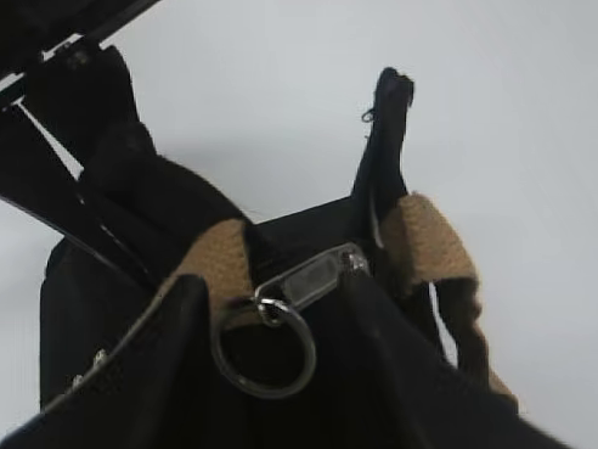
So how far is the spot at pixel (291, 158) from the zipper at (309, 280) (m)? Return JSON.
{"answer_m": 0.244}
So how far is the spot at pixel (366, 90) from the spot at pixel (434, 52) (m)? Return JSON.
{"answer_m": 0.064}
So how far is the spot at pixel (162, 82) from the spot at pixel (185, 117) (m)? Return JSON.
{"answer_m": 0.031}
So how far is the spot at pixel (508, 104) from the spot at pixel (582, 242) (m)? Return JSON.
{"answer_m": 0.107}
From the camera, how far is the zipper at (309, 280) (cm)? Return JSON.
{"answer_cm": 14.2}
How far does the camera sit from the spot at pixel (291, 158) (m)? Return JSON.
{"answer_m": 0.379}
